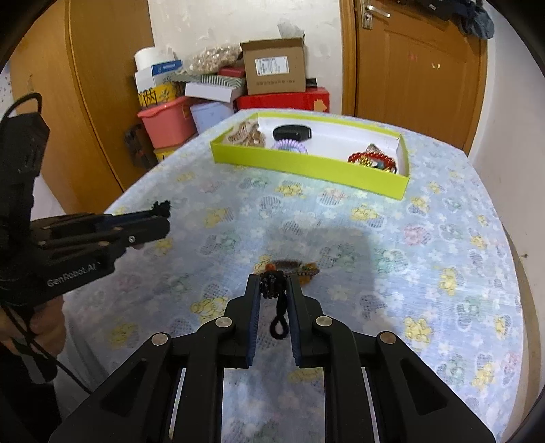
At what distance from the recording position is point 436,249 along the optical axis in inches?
6.41

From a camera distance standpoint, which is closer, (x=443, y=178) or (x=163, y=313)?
(x=163, y=313)

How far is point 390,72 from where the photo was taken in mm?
657

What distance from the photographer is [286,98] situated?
74.9cm

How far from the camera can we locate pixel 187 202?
0.247 m

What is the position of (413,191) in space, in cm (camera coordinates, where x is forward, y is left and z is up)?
(22.5, -18.6, 4.9)

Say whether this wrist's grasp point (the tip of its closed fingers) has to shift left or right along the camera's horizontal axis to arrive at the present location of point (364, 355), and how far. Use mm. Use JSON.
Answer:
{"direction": "right", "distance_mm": 34}

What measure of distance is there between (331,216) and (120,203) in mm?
309

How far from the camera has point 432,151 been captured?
0.986 feet

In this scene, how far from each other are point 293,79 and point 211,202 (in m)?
0.753

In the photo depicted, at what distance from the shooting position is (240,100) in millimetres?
761

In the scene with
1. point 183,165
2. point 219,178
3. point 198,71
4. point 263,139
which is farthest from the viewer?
point 198,71

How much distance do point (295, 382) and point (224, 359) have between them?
7.7cm

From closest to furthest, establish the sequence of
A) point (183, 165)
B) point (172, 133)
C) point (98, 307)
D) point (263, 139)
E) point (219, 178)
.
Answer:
point (98, 307) → point (219, 178) → point (183, 165) → point (263, 139) → point (172, 133)

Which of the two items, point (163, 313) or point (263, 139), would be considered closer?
point (163, 313)

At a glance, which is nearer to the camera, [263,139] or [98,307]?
[98,307]

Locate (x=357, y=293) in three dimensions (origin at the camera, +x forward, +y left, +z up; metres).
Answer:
(0.149, -0.067, -0.051)

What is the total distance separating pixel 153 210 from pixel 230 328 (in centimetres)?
14.1

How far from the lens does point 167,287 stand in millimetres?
167

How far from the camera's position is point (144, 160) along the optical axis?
80.2cm

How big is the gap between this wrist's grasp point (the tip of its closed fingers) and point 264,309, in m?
0.031

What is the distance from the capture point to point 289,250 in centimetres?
18.4

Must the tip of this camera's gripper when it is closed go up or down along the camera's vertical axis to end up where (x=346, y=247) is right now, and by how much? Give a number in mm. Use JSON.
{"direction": "up", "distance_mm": 20}

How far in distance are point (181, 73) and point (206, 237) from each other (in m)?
0.836

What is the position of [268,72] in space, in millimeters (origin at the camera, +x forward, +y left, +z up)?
(677, 12, 635)

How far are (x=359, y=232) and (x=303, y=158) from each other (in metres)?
0.111

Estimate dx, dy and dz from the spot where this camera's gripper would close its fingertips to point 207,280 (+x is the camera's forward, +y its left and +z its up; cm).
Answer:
(4.1, 5.5, -0.8)
